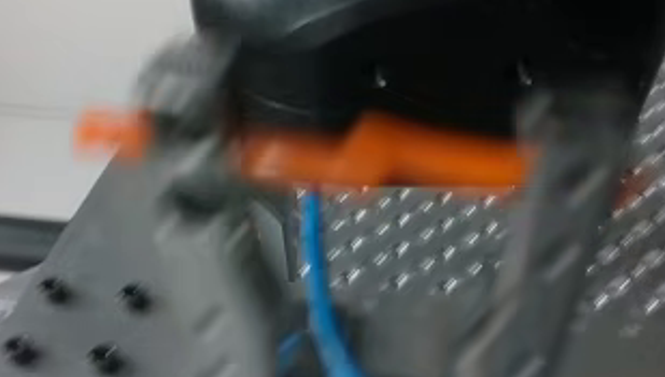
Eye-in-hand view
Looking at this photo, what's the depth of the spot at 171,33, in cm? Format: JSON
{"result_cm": 149.7}
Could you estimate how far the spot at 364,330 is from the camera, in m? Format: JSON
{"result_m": 0.243}
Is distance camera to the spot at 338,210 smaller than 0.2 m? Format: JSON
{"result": false}
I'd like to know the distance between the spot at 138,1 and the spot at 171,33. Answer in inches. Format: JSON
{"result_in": 3.6}
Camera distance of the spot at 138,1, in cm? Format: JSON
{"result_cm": 145.9}
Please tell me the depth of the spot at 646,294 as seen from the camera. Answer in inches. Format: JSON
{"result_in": 10.3}
